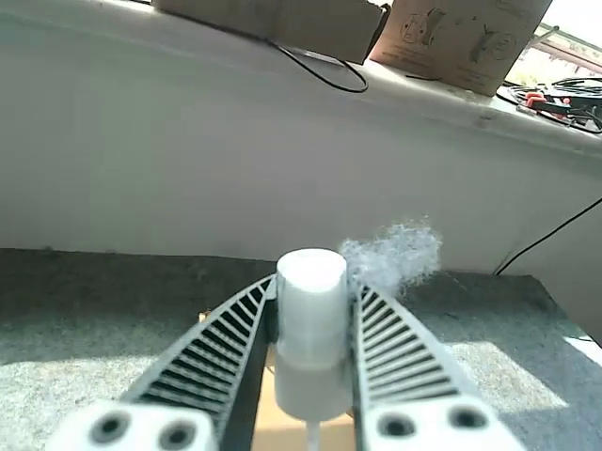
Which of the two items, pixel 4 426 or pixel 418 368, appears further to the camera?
pixel 4 426

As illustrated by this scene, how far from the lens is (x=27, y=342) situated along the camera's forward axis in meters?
0.363

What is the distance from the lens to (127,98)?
1.276 ft

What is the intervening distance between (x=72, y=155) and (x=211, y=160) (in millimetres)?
130

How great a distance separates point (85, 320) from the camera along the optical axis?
0.399 meters

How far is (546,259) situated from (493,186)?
0.796 feet

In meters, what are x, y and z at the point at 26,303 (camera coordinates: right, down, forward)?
(-0.254, 0.074, 0.395)

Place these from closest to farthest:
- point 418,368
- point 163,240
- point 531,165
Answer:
point 418,368 → point 163,240 → point 531,165

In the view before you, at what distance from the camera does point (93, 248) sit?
0.472 meters

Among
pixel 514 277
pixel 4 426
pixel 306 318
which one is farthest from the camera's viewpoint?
pixel 514 277

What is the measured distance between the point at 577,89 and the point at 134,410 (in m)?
0.639

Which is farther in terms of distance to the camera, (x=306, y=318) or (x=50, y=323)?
(x=50, y=323)

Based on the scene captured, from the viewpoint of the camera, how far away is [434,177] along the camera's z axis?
557mm

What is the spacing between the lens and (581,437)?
0.470m

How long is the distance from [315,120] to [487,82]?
0.204 metres

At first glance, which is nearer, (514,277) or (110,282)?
(110,282)

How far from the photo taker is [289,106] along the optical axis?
1.440 feet

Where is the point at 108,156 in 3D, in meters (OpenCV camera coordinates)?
(-0.188, -0.066, 0.416)

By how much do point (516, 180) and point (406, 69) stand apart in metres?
0.260

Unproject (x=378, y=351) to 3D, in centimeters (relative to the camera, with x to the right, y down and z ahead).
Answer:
(1.9, 3.1, 10.3)

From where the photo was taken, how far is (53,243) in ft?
1.490

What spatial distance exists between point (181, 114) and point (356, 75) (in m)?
0.171

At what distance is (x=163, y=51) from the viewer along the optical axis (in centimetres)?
37.1
